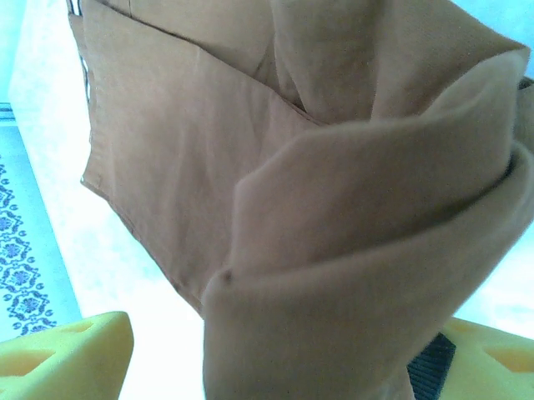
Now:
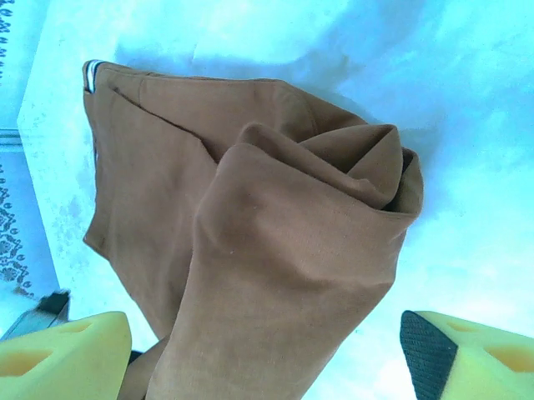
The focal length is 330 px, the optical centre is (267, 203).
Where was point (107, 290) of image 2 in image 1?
[114, 261]
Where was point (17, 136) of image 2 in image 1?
[10, 110]
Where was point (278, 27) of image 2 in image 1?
out of view
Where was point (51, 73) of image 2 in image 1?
[42, 40]
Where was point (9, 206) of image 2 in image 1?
[7, 182]
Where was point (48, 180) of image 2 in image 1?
[46, 154]
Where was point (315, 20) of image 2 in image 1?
out of view
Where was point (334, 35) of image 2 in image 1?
out of view
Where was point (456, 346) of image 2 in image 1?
on the gripper
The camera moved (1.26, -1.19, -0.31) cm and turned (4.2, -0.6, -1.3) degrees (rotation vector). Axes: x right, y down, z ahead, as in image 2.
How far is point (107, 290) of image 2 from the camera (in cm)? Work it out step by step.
Match in image 1: (114, 261)
Lens distortion: small
Corrected for the turn = (114, 261) rotated by (-4.2, 0.6, 1.3) degrees = (114, 282)
Disparity in y = 282 − 290 = -8 px, too small to triangulate
Estimated depth ≈ 47.9 cm
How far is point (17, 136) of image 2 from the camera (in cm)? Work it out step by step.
Match in image 1: (10, 110)
Lens distortion: small
Corrected for the turn = (10, 110) rotated by (-4.2, 0.6, 1.3) degrees = (22, 131)
Disparity in x = 22 − 17 = 5 px, too small to triangulate
Estimated depth ≈ 73.6 cm
